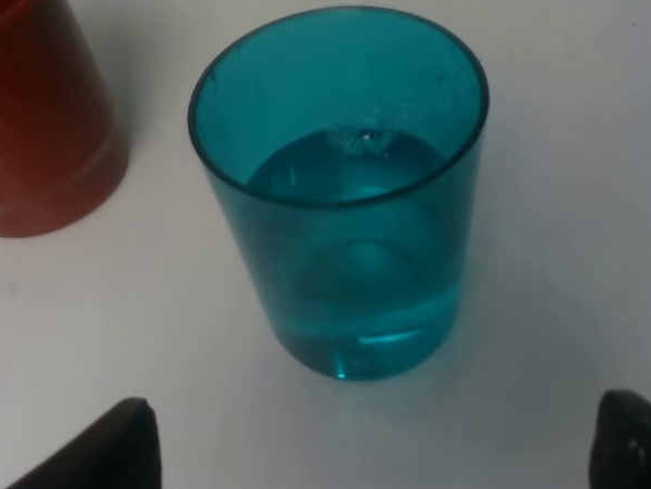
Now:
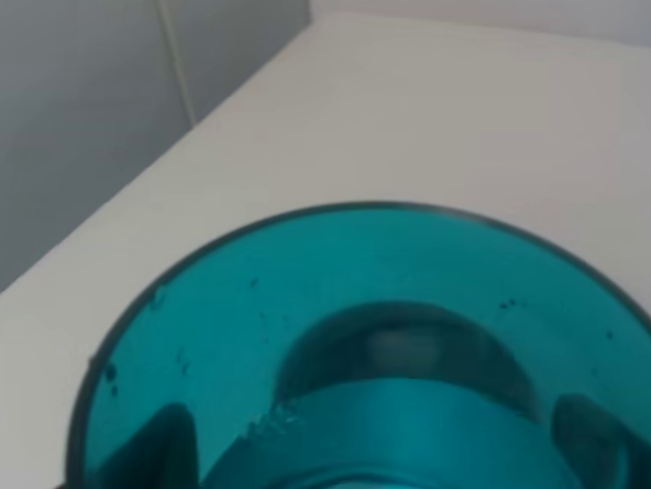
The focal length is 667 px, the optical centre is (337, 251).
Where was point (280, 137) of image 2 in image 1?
out of view
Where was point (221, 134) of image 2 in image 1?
out of view
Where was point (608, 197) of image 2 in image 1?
out of view
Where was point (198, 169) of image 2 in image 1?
out of view
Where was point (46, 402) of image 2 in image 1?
out of view
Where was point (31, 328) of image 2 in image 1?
out of view
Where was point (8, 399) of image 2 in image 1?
out of view
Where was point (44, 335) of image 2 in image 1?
out of view
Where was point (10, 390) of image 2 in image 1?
out of view
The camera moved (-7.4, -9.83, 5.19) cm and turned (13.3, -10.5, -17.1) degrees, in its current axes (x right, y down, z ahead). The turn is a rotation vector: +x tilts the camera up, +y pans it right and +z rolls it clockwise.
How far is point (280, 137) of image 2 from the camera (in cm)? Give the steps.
Same point in image 1: out of view, so can't triangulate
Depth by eye ≈ 47.2 cm
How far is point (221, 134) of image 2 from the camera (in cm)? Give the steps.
Same point in image 1: out of view, so can't triangulate
Depth by eye ≈ 47.5 cm
